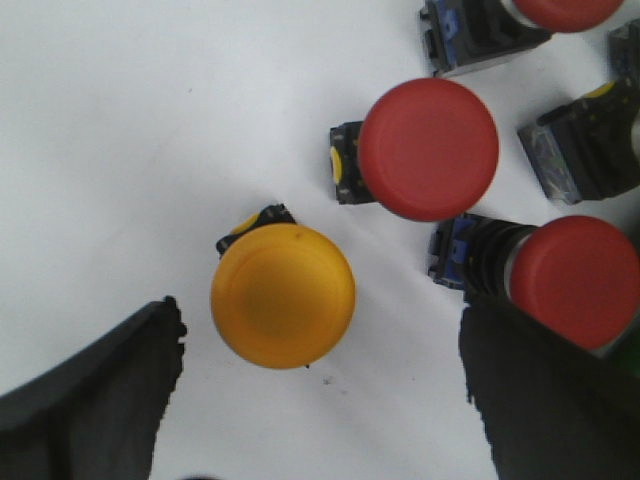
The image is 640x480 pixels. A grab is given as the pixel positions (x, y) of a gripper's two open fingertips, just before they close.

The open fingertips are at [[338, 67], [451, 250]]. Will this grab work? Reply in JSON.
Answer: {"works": true}

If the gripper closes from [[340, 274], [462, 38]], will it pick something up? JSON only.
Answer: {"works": false, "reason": "blocked"}

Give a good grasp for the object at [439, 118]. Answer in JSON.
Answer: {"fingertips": [[379, 64], [421, 248]]}

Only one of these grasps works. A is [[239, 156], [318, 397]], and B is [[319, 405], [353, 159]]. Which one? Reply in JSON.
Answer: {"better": "A", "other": "blocked"}

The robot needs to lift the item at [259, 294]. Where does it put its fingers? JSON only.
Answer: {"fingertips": [[184, 294], [372, 262]]}

